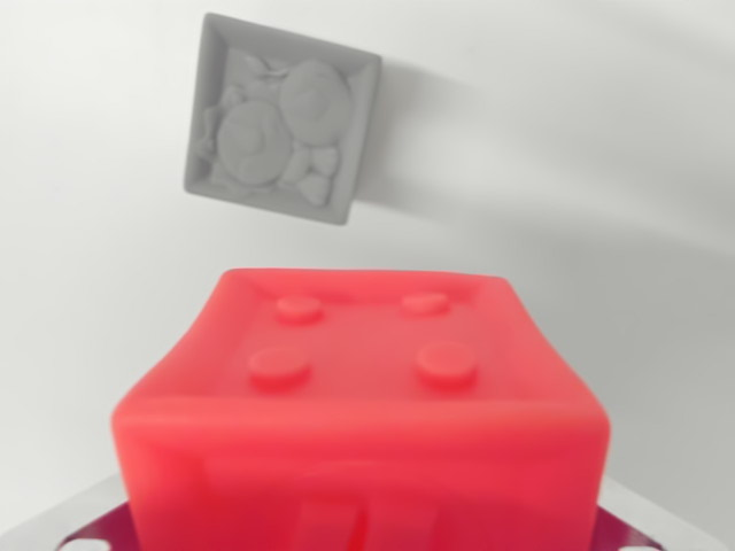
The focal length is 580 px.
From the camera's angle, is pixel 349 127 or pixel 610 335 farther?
pixel 610 335

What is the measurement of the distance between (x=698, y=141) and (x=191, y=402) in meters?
0.230

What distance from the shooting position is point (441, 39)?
22.0 cm

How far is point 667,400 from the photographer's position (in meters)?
0.261

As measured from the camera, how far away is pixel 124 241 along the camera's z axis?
0.242m

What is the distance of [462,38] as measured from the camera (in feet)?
0.720

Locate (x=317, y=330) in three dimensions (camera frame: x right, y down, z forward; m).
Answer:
(-0.009, 0.008, 0.087)

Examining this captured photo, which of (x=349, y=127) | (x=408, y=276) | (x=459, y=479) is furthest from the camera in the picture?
(x=349, y=127)

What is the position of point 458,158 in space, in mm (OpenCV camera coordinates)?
(33, -47, 232)

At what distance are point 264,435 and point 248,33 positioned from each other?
0.140 m

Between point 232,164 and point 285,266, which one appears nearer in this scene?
point 232,164

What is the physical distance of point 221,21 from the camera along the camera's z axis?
169mm

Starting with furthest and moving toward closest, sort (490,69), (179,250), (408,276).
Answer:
(179,250) > (490,69) > (408,276)

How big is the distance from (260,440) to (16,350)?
23.8 cm

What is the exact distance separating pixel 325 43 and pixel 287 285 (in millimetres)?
100

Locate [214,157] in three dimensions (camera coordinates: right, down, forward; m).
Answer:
(-0.051, -0.038, 0.184)

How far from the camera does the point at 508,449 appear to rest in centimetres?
6.7

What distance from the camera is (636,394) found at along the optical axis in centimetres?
26.1

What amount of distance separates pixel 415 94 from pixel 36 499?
0.833ft

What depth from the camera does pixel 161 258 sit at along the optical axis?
0.800ft

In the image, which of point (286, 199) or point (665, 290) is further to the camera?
point (665, 290)

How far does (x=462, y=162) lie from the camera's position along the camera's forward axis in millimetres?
232
